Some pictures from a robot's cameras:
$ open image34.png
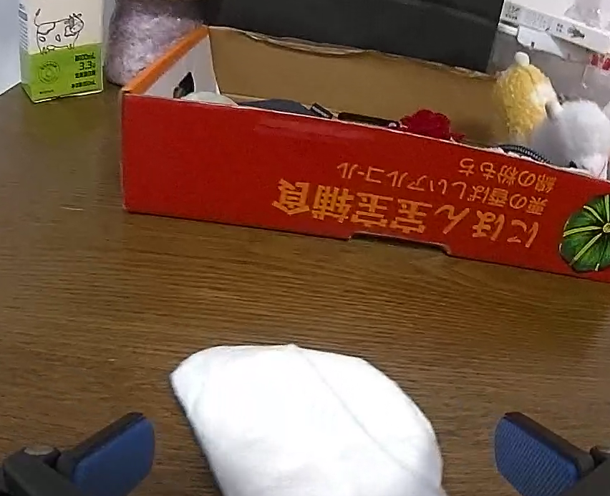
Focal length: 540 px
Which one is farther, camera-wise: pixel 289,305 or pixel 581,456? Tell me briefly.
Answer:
Farther: pixel 289,305
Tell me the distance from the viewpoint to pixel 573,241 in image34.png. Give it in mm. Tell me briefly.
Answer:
That's 297 millimetres.
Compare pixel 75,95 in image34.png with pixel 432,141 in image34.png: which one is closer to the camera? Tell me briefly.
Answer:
Pixel 432,141 in image34.png is nearer.
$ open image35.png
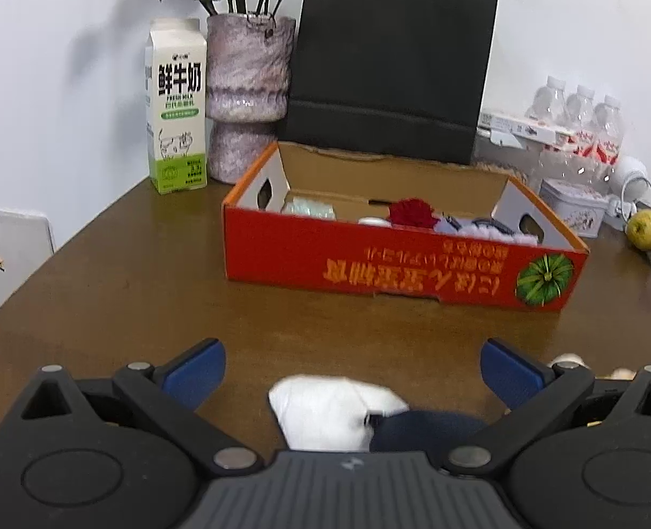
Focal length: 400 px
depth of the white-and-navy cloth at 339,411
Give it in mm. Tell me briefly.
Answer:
Roughly 215 millimetres from the viewpoint.
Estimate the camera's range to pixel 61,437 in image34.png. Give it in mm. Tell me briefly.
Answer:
The camera is 168 millimetres from pixel 61,437 in image34.png.
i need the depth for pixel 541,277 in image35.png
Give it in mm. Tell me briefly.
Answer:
Somewhere near 323 millimetres.
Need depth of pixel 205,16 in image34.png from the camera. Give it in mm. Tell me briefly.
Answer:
That's 477 millimetres.
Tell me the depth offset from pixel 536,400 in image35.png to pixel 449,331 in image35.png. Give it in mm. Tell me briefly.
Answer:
By about 237 millimetres.
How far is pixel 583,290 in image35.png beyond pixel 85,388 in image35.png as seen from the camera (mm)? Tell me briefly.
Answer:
Close to 298 millimetres.
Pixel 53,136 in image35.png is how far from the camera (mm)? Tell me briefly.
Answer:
I'd say 643 millimetres.
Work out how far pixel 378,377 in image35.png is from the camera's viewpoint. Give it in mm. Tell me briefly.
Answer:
Depth: 266 millimetres.
